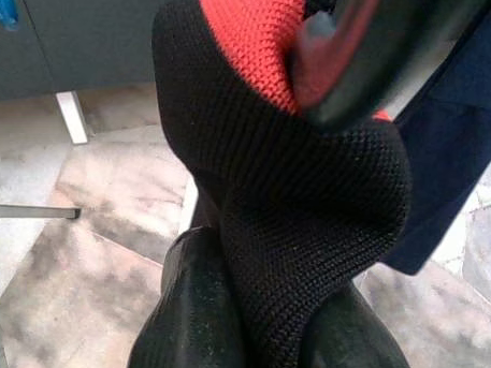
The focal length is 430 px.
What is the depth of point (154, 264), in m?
0.867
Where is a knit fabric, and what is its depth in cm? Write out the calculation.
Pixel: (309, 200)
Opposite edges: (220, 230), (408, 183)
Apparent size = √((408 − 220)² + (230 − 183)²) = 194 px
Actual size ≈ 2.8 cm
Depth = focal length × actual size / apparent size = 430 × 2.8 / 194 = 6.2 cm
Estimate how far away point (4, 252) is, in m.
0.886
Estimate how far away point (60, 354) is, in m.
0.758
